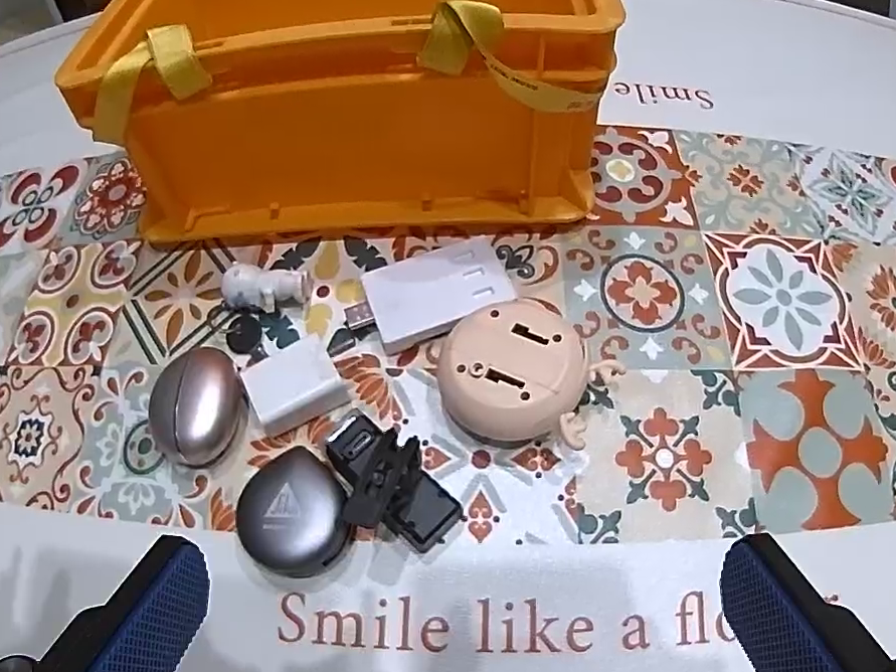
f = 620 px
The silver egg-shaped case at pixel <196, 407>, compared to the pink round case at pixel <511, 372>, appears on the left side in the image.
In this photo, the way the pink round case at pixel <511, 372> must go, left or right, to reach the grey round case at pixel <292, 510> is left.
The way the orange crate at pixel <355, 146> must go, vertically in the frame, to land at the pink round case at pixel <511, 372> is down.
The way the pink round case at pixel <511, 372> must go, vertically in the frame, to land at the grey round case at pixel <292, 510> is down.
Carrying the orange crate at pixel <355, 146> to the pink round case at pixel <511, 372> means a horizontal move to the right in the frame.
